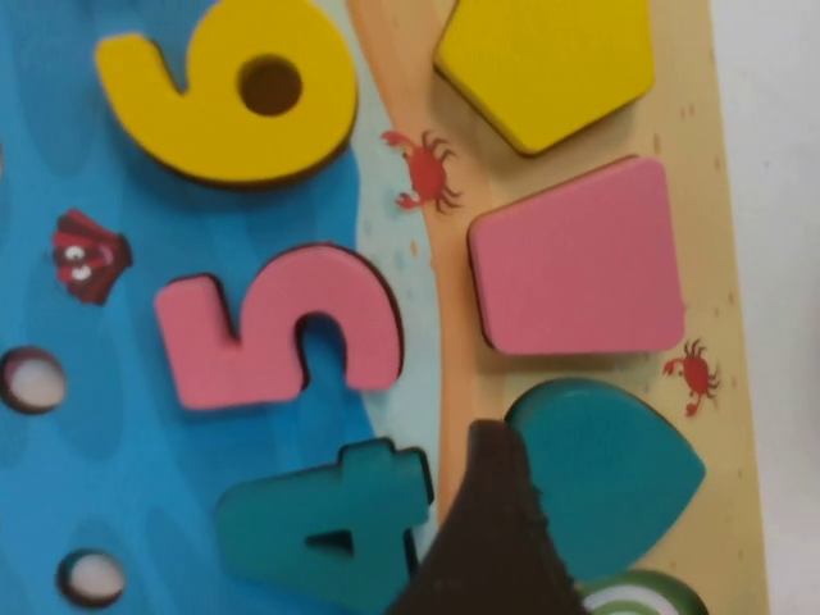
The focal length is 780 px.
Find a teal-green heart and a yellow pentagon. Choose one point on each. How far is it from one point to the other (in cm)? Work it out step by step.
Teal-green heart: pixel (622, 468), depth ~ 13.6 cm
Yellow pentagon: pixel (543, 65), depth ~ 12.0 cm
Difference across the image ~ 6.7 cm
Depth difference = 13.6 - 12.0 = 1.6 cm
Total distance = sqrt(difference across the image**2 + depth difference**2) = sqrt(6.7**2 + 1.6**2) = 6.9 cm
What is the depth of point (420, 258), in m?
0.130
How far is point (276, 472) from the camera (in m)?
0.137
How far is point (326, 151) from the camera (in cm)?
11.9
